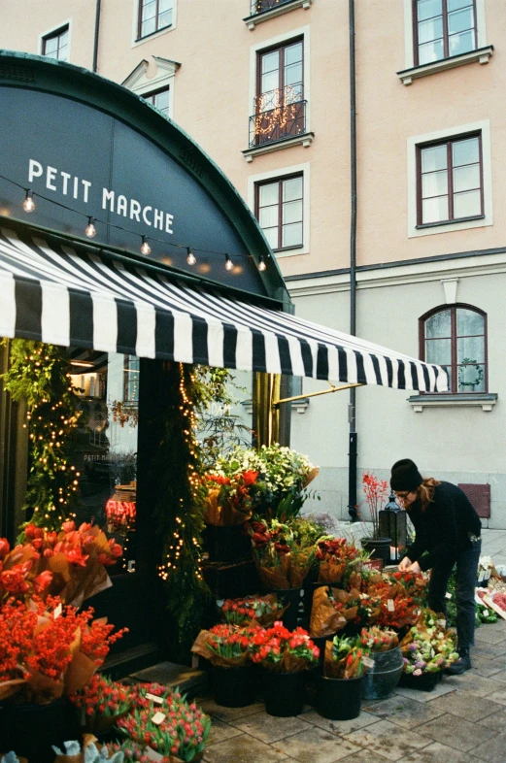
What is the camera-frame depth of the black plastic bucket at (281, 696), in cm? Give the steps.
Edge pixels: (283, 672), (283, 717)
Real span across the line of sight: about 28.5 cm
Span in the image = 717 - 672 = 45 px
Focal length: about 670 px
Distance = focal length * real span / span in the image = 670 * 28.5 / 45 = 424.3 cm
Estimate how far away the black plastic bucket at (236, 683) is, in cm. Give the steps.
Edge pixels: (211, 685), (256, 685)
Real span across the line of sight: about 29.3 cm
Span in the image = 256 - 211 = 45 px
Distance = focal length * real span / span in the image = 670 * 29.3 / 45 = 436.2 cm
